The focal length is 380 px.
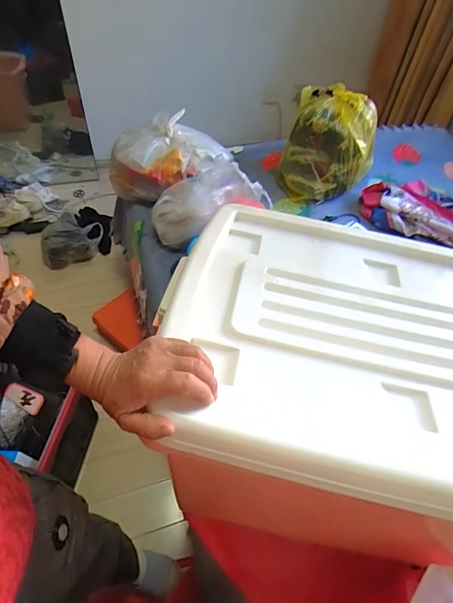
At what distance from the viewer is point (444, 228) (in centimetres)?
125.8

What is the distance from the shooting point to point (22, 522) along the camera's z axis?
0.372 metres

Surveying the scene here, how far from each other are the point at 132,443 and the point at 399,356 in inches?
42.02

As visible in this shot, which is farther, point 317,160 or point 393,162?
point 393,162

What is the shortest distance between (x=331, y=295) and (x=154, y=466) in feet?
3.274

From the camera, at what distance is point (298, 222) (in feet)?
2.195

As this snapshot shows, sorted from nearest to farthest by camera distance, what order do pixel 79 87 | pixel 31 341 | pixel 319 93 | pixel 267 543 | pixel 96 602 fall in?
pixel 31 341 → pixel 267 543 → pixel 96 602 → pixel 319 93 → pixel 79 87

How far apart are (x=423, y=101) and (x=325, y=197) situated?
1276 mm

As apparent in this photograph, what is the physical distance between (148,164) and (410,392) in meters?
1.037

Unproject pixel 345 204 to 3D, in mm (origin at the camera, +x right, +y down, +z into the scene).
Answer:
(438, -359, 1407)

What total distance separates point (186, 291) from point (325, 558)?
0.522 metres

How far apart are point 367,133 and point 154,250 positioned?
0.810m

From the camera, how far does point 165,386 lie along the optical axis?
358mm

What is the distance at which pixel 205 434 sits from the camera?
1.234 feet

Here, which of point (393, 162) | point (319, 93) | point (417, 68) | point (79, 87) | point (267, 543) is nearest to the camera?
point (267, 543)

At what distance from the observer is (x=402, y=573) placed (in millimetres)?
612

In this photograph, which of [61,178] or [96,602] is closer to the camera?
[96,602]

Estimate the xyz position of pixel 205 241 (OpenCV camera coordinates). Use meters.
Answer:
(-0.033, -0.093, 0.592)

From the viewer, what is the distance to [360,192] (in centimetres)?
141.0

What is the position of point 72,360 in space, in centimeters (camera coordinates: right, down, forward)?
(-15.7, 6.0, 39.0)

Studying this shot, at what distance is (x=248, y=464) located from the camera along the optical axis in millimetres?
379

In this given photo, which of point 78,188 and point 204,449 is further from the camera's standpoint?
point 78,188

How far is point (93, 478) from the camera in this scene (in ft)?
4.022
